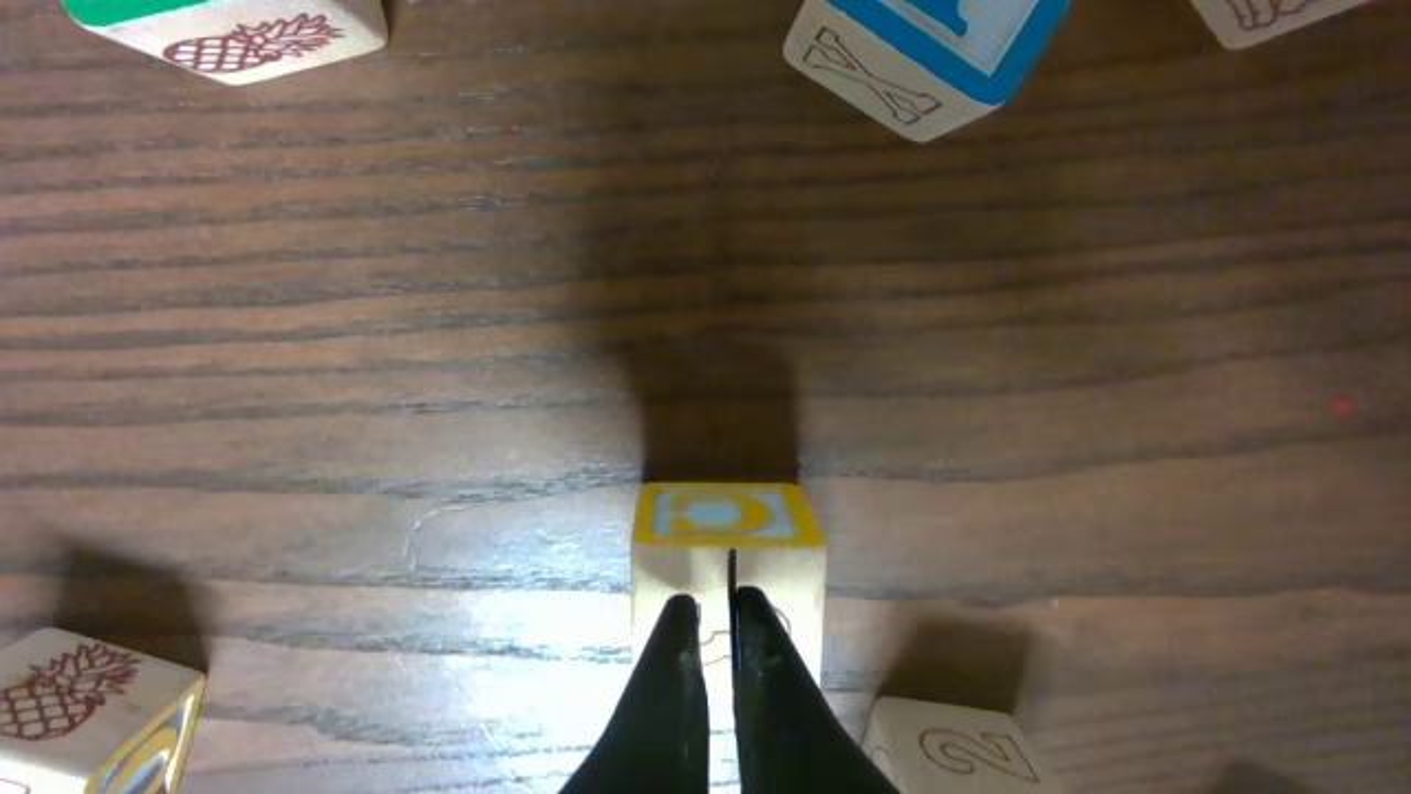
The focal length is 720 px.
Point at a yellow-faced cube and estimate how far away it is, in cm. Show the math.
Location: (702, 519)
Edges: (729, 484), (729, 711)
Span in pixels = 711 - 484 = 227 px
True span ≈ 3.7 cm
Distance = focal length × true span / span in pixels = 720 × 3.7 / 227 = 11.7 cm
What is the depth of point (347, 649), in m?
0.14
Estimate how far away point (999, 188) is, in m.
0.13
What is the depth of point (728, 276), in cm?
12.7
